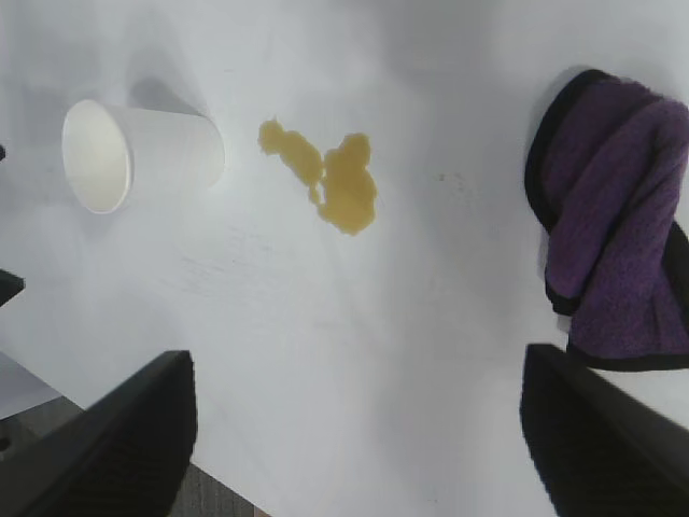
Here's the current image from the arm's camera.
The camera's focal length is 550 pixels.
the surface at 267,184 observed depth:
35.9 cm
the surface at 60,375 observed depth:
56.1 cm
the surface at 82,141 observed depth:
32.1 cm
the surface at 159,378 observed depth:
10.2 cm
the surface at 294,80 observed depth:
33.6 cm
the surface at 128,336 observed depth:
47.6 cm
